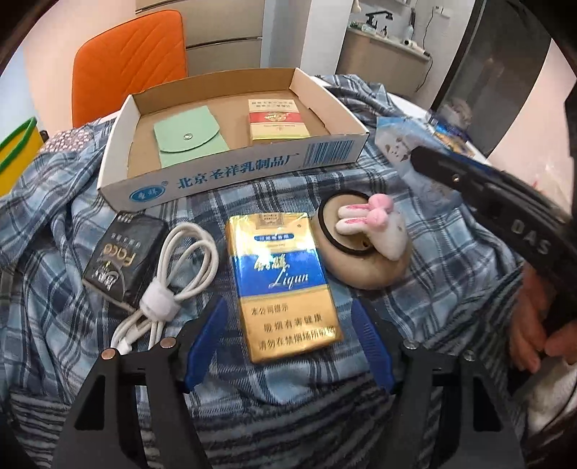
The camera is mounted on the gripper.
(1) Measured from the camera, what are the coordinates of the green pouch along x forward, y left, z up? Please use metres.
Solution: (0.198, 0.103, 0.110)
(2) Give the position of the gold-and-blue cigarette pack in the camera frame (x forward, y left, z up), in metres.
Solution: (0.116, 0.001, -0.032)
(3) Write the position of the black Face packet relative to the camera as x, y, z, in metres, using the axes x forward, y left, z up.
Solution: (0.107, 0.101, -0.016)
